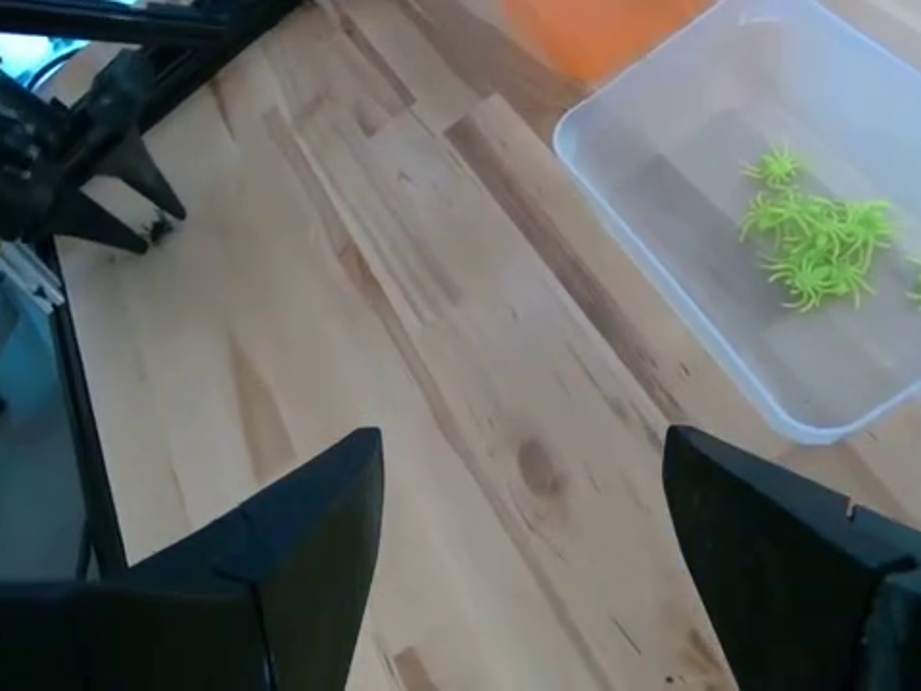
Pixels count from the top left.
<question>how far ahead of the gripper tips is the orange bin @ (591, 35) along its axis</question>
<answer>12.4 in</answer>
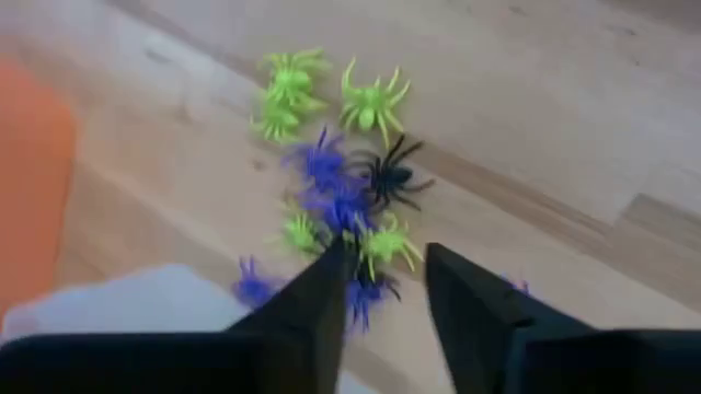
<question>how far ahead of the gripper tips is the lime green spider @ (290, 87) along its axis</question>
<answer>2.1 in</answer>
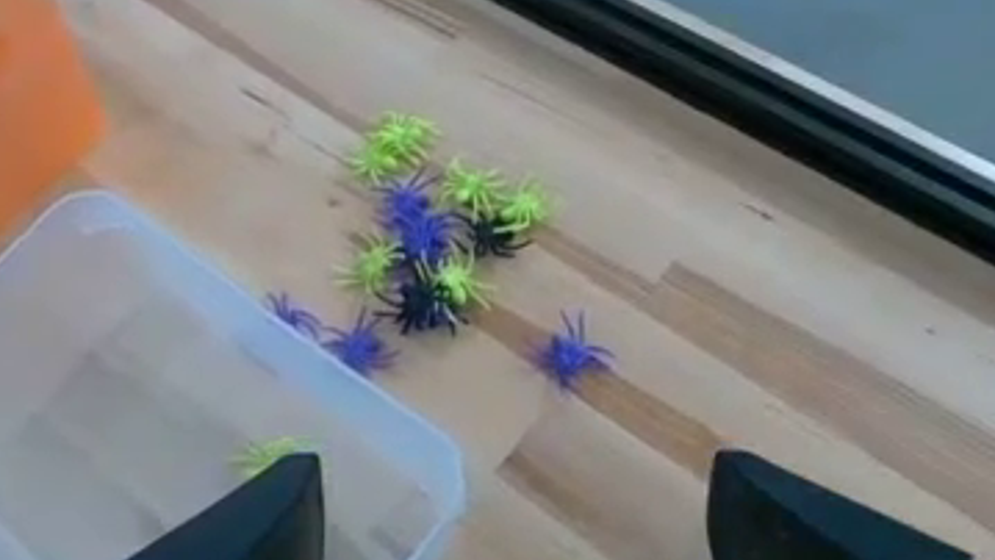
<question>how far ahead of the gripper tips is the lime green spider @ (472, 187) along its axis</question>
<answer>11.2 in</answer>
